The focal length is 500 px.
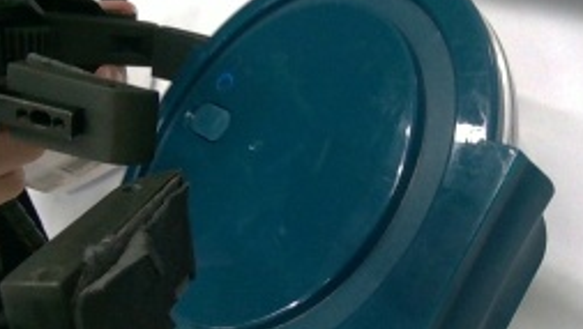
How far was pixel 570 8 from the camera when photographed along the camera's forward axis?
183 mm

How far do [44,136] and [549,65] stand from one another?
0.172 metres

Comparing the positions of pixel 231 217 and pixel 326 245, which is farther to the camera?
pixel 231 217

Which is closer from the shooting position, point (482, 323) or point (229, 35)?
point (482, 323)

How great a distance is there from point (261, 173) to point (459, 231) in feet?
0.216

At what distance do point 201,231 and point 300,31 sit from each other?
71mm

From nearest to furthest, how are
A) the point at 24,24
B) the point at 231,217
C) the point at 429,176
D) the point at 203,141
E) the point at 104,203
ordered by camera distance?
1. the point at 104,203
2. the point at 429,176
3. the point at 231,217
4. the point at 203,141
5. the point at 24,24

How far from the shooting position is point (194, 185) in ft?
0.556

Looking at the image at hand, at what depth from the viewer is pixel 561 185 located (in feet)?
0.518

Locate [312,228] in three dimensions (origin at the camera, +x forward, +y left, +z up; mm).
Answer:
(126, -6, -16)

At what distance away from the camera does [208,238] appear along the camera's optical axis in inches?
6.01

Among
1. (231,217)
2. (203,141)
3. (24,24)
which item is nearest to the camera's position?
(231,217)

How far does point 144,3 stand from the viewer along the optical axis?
0.459 metres

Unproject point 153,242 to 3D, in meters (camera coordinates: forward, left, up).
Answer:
(0.081, 0.021, -0.012)

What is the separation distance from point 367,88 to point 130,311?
0.084 metres

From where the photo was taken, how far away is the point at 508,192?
98 millimetres

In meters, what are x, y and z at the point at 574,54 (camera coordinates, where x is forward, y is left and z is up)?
(0.174, -0.105, 0.041)

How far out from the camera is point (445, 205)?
0.342 feet

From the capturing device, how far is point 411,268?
0.104m

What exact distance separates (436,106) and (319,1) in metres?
0.068

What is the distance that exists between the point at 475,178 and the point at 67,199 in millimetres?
344

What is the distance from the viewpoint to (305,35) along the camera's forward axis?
0.162m

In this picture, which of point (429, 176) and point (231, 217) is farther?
point (231, 217)
